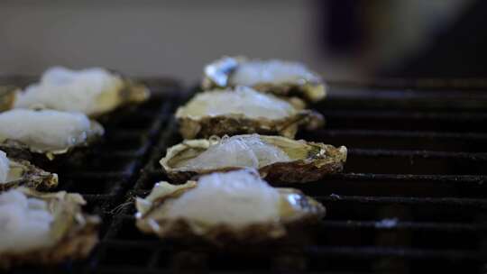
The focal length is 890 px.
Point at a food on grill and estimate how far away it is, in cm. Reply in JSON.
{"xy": [226, 209], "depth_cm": 47.3}
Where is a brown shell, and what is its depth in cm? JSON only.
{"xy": [226, 232], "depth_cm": 46.4}
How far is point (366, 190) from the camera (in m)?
0.598
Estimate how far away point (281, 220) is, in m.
0.477
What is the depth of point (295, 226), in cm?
48.2
